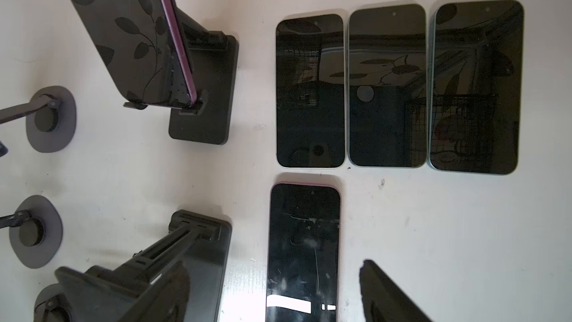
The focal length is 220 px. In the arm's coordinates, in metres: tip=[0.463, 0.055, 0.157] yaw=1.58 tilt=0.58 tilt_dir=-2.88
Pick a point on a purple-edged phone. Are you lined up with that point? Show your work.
Purple-edged phone: at (112, 20)
Where the gripper would land: (293, 209)
Gap right in the picture ≈ -0.116 m
Gap up in the picture ≈ 0.136 m
Picture right, in the arm's axes = (cos(yaw), sin(yaw)) = (cos(1.58), sin(1.58)) = (-0.009, 1.000)
Picture up, in the arm's axes = (-sin(yaw), cos(yaw)) = (-1.000, -0.009)
Move = gap right · picture right + gap up · picture up = -0.116 · (-0.009, 1.000) + 0.136 · (-1.000, -0.009) = (-0.135, -0.117) m
Target = tip + move = (0.463, 0.055) + (-0.135, -0.117) = (0.328, -0.062) m
Distance to move = √((-0.135)² + (-0.117)²) = 0.179 m
Lined up (within 0.02 m)? 0.179 ≥ 0.02, so no
